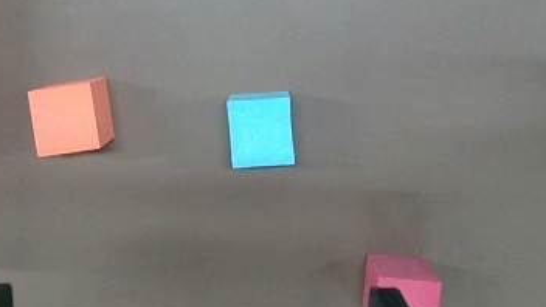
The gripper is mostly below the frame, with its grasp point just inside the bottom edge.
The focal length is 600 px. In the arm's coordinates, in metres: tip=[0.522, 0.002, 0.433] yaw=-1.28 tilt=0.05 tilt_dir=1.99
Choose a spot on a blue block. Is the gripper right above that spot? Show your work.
Blue block: pixel (259, 117)
Going straight down, the gripper lands at: (242, 102)
Error right in the picture ≈ 0.015 m
Error up in the picture ≈ -0.014 m
Picture right, in the arm's axes = (cos(yaw), sin(yaw)) = (cos(-1.28), sin(-1.28)) = (0.287, -0.958)
Picture up, in the arm's axes = (-sin(yaw), cos(yaw)) = (0.958, 0.287)
Move = error right · picture right + error up · picture up = 0.015 · (0.287, -0.958) + (-0.014) · (0.958, 0.287) = (-0.009, -0.018) m
Goal = tip + move = (0.522, 0.002) + (-0.009, -0.018) = (0.513, -0.016) m
Distance to move = √((-0.009)² + (-0.018)²) = 0.02012 m
Lined up (within 0.02 m)? 0.02012 ≥ 0.02, so no
